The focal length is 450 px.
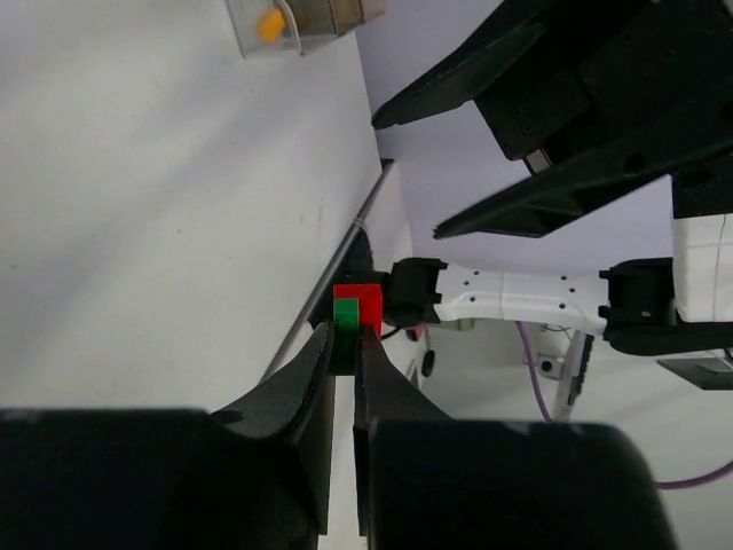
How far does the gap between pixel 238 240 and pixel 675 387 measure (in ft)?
3.671

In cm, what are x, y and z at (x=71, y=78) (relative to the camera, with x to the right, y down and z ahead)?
(-17.7, -12.0, 26.7)

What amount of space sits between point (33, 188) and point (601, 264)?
33.06 inches

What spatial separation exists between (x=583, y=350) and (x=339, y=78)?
580mm

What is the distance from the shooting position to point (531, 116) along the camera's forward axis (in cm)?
21.6

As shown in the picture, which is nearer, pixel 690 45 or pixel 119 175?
pixel 690 45

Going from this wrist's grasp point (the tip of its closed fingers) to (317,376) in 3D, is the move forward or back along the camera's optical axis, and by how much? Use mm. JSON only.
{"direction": "back", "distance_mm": 53}

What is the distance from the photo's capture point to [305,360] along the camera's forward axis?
107 millimetres

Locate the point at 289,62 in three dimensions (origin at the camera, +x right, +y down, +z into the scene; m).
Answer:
(-0.082, -0.233, 0.482)

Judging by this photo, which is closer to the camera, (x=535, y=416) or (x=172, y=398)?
(x=172, y=398)

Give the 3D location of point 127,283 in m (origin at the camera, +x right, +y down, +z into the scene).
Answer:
(-0.168, 0.004, 0.316)

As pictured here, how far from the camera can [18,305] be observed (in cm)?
25.0

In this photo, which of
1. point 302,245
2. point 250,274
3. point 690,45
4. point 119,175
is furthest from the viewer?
point 302,245

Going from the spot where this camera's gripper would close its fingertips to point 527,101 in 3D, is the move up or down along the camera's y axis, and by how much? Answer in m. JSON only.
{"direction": "up", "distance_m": 0.103}

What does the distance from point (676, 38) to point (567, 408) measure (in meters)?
0.695

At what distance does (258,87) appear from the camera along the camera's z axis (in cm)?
43.7

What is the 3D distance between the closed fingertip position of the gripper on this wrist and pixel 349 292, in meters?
0.013

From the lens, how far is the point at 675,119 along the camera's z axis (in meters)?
0.161

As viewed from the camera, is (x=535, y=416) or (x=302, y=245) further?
(x=535, y=416)

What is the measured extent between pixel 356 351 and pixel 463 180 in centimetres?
72.3

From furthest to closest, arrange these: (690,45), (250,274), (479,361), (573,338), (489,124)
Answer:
(479,361), (573,338), (250,274), (489,124), (690,45)

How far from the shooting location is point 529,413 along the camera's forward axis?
52.27 inches

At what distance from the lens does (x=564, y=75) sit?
199 mm

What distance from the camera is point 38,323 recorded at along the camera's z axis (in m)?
0.260

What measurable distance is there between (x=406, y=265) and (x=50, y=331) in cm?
40.5

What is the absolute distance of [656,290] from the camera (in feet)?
1.512

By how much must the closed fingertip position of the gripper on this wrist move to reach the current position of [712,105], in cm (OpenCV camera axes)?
(12.8, -7.8, 0.6)
